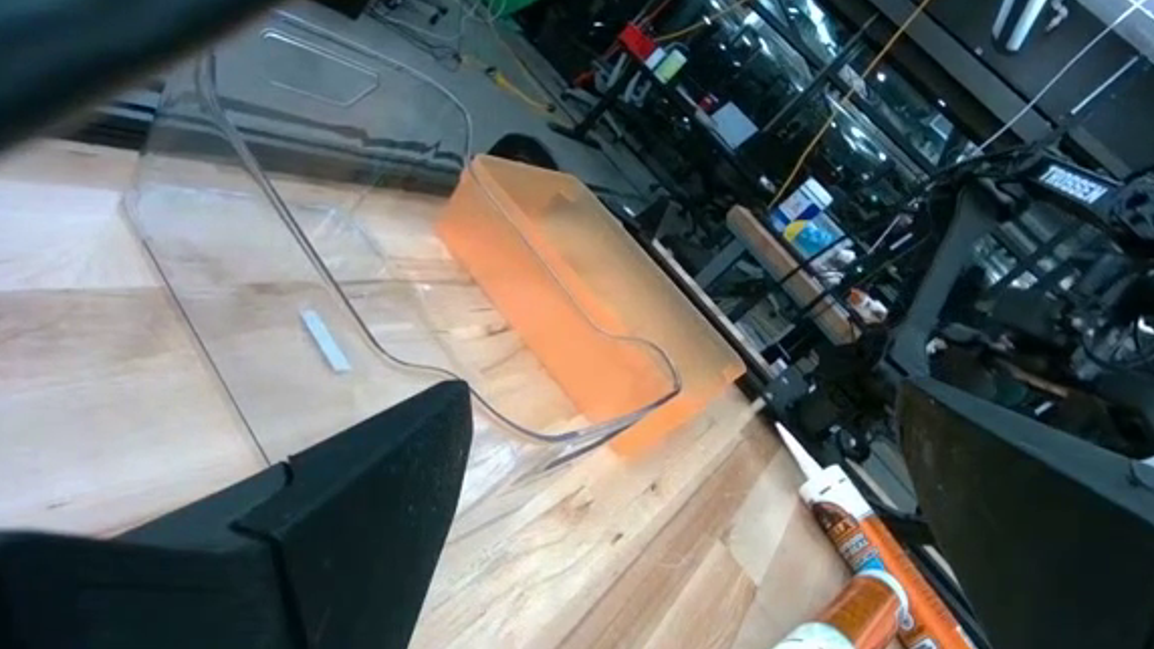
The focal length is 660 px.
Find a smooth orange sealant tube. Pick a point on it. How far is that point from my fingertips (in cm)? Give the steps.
Where the fingertips would meet: pixel (690, 413), depth ~ 11.0 cm
Smooth orange sealant tube: pixel (864, 557), depth ~ 62.3 cm
Ahead = object depth - fingertip depth = 62.3 - 11.0 = 51.3 cm
Right of the fingertips ~ 21.4 cm
Down from the fingertips ~ 22.8 cm
Total distance = sqrt(ahead**2 + right**2 + down**2) = sqrt(51.3**2 + 21.4**2 + 22.8**2) = 60.1 cm
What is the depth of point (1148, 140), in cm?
321.1
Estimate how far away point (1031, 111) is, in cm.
332.6
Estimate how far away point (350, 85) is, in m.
0.40
